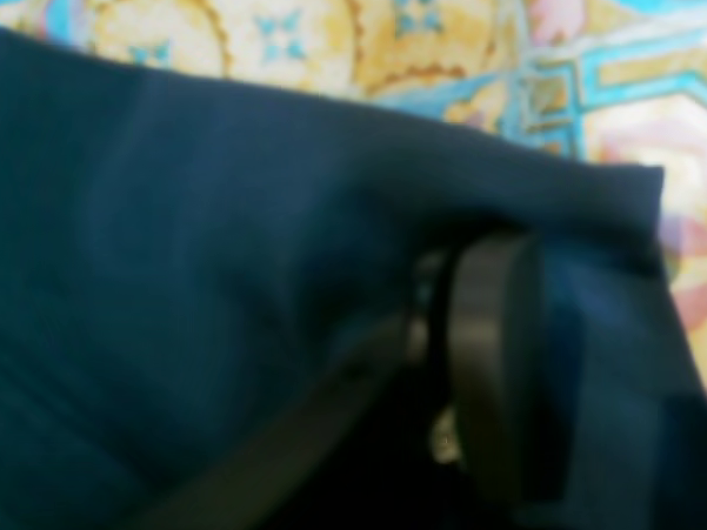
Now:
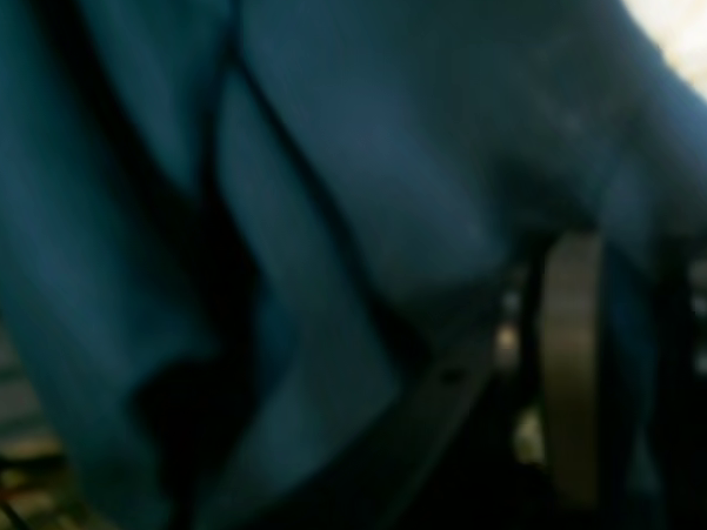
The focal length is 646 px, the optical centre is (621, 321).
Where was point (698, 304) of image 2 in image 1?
on the gripper
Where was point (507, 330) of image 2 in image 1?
on the gripper
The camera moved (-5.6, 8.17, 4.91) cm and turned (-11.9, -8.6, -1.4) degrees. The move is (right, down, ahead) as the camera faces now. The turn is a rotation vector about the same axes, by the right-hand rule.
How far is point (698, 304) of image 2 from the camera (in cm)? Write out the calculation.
Match in image 1: it moves with the camera, so can't triangulate
Estimated depth ≈ 9.7 cm
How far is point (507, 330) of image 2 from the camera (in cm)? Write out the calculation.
Match in image 1: it moves with the camera, so can't triangulate
Estimated depth ≈ 9.3 cm
